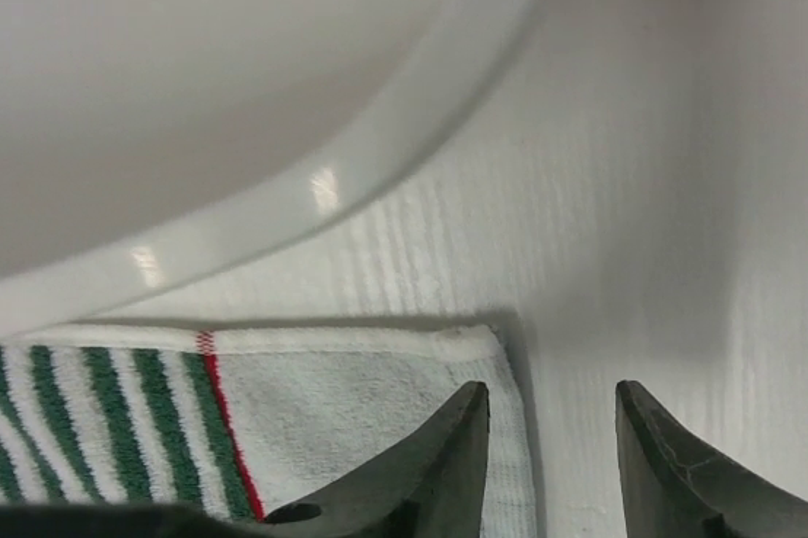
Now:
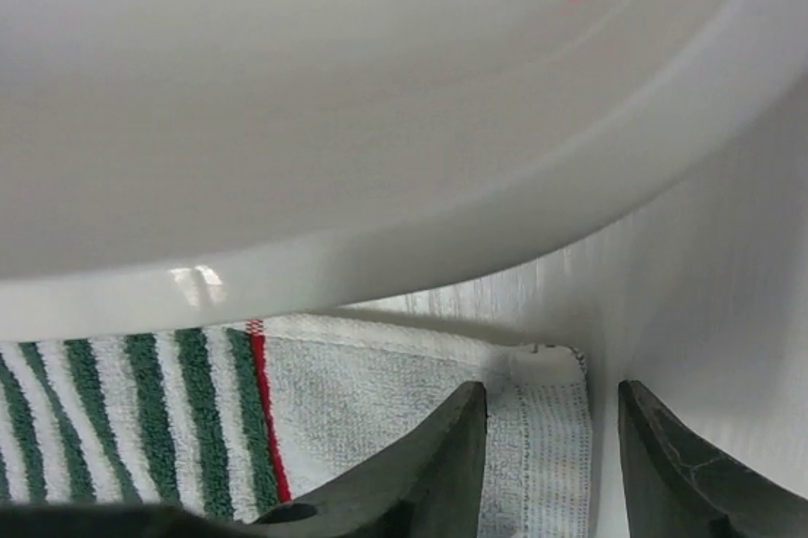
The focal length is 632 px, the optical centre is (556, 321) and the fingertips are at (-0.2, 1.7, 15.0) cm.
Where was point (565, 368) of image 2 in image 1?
[484, 343]
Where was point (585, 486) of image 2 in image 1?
[523, 453]
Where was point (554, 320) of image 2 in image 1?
[471, 301]
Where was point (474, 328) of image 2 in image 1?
[401, 320]
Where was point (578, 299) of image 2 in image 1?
[488, 279]
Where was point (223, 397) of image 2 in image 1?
[187, 418]
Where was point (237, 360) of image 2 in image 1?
[194, 382]
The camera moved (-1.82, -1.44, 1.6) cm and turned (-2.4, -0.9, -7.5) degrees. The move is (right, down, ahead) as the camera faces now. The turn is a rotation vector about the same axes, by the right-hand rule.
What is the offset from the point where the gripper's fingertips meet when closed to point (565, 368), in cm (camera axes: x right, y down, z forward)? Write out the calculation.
In image 1: (484, 343)
Lens distortion: small
Corrected for the turn = (484, 343) rotated by (2.4, 0.9, 7.5) degrees = (494, 308)
Shift in x = 494 − 565 = -71 px
Pixels from centre = 494 − 556 = -62 px
Depth = (focal length × move right − pixels from centre × move ahead) / shift = (632 × (-1.82) − (-62) × 1.6) / (-71) = (-1150.24 − (-99.2)) / (-71) = -1051.04 / (-71) = 14.8 cm
Right of the camera = (x − centre x) × depth / focal length = (565 − 556) × 14.8 / 632 = 0.2 cm
Down from the camera = (y − centre y) × depth / focal length = (368 − 321) × 14.8 / 632 = 1.1 cm
Offset = (right, down, depth) − fingertips = (0.2, 1.1, 14.8) − (-0.2, 1.7, 15.0) = (0.4, -0.6, -0.2) cm
If I closed now, would that point be between the fingertips? yes
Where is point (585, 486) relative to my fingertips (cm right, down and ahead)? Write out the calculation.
In image 1: (523, 453)
Lens distortion: small
Corrected for the turn = (523, 453) rotated by (2.4, 0.9, 7.5) degrees = (518, 421)
Shift in x = 518 − 585 = -67 px
Pixels from centre = 518 − 556 = -38 px
Depth = (focal length × move right − pixels from centre × move ahead) / shift = (632 × (-1.82) − (-38) × 1.6) / (-67) = (-1150.24 − (-60.8)) / (-67) = -1089.44 / (-67) = 16.3 cm
Right of the camera = (x − centre x) × depth / focal length = (585 − 556) × 16.3 / 632 = 0.7 cm
Down from the camera = (y − centre y) × depth / focal length = (486 − 321) × 16.3 / 632 = 4.3 cm
Offset = (right, down, depth) − fingertips = (0.7, 4.3, 16.3) − (-0.2, 1.7, 15.0) = (0.9, 2.6, 1.3) cm
If I closed now, would that point be between the fingertips? no
